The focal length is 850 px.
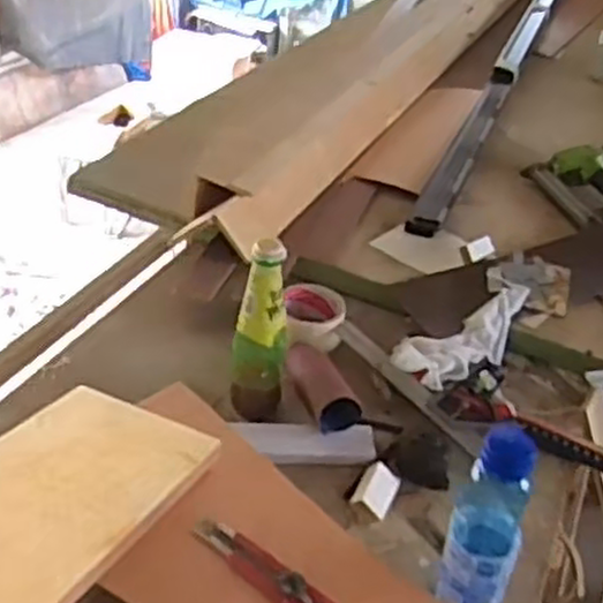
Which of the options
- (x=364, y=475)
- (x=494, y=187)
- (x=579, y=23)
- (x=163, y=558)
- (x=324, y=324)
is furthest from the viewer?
(x=579, y=23)

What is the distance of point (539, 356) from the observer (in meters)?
1.081

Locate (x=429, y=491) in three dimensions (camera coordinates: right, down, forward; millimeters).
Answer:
(132, 195, 874)

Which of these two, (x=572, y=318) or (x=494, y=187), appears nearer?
(x=572, y=318)

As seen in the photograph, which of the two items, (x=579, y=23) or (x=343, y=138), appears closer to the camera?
(x=343, y=138)

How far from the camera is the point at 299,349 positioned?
101.5cm

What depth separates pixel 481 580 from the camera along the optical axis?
2.318 feet

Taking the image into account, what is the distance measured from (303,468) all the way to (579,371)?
0.397 m

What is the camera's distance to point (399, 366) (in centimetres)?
99.8

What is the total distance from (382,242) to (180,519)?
58.5 cm

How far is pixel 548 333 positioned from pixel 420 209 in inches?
11.75

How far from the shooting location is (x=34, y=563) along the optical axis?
2.116 feet

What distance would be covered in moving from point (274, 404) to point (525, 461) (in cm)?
36.5

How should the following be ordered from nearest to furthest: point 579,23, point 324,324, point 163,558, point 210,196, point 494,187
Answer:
point 163,558
point 324,324
point 210,196
point 494,187
point 579,23

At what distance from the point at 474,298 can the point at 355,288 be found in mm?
159

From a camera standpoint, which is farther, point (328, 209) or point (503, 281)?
point (328, 209)

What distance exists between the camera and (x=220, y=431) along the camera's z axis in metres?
0.856

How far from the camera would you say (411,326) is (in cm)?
107.1

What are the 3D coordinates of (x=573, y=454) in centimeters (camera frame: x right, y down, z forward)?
(30.0, 16.9, 92.5)

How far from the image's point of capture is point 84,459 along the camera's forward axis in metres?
0.769

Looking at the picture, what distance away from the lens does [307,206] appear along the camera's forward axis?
126.0 centimetres

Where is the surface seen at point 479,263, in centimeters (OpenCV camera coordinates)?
(25.4, -5.4, 119.7)

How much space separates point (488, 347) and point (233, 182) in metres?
0.412
